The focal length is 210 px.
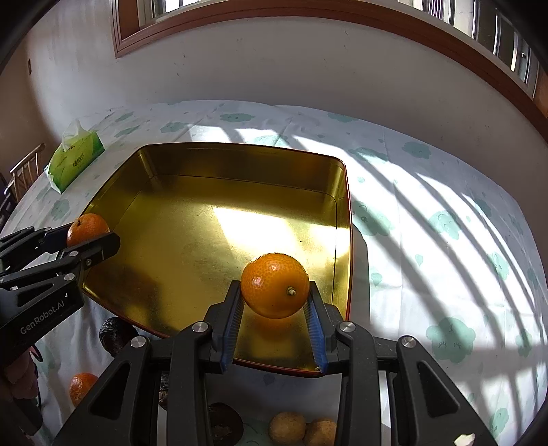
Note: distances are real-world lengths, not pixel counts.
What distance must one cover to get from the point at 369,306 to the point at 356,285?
20mm

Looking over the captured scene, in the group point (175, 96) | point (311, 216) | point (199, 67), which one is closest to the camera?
point (311, 216)

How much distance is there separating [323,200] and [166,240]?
163 millimetres

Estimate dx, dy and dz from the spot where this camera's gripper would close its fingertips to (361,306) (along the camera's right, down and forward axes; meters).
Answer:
(0.069, 0.021, 0.019)

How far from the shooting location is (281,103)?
0.489 metres

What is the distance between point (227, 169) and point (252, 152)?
0.038 m

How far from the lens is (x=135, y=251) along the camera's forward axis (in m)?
0.175

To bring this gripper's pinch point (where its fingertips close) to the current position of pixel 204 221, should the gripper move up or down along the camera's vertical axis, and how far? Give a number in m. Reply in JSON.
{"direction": "up", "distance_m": 0.048}

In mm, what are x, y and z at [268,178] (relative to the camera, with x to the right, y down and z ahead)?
(-5, -58, 220)

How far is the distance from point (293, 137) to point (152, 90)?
651mm

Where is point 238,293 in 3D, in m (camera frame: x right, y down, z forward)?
(-0.017, 0.030, 0.101)

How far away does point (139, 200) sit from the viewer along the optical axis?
21.7cm

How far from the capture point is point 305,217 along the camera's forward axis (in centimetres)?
20.1

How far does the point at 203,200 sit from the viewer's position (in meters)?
0.214

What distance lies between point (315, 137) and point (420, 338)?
0.299 meters

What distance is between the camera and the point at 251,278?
98 mm

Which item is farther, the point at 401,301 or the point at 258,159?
the point at 258,159

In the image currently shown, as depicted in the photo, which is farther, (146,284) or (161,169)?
(161,169)

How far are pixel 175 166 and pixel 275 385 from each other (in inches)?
9.67

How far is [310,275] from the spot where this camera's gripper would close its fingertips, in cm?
4.6

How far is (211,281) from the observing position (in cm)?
16.2

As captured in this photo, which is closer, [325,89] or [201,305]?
[201,305]

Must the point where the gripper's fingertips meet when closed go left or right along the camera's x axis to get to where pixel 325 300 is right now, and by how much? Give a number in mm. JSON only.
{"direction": "right", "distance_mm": 40}

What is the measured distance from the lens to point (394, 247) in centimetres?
18.2

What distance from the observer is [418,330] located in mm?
131

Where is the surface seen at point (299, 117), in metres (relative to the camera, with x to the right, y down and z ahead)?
(0.049, -0.209, 0.341)

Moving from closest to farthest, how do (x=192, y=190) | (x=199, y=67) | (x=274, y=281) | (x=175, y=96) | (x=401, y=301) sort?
(x=274, y=281), (x=401, y=301), (x=192, y=190), (x=199, y=67), (x=175, y=96)
